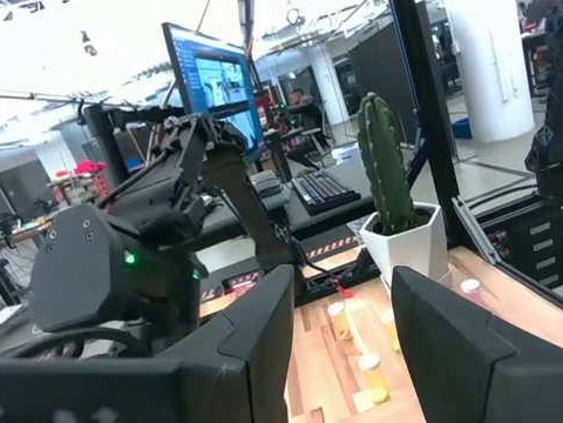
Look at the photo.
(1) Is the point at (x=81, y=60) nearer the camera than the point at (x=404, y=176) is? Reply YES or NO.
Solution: NO
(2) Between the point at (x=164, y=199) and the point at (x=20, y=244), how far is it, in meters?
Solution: 4.49
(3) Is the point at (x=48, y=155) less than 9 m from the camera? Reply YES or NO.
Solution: YES
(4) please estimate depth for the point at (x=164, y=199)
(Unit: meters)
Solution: 0.32
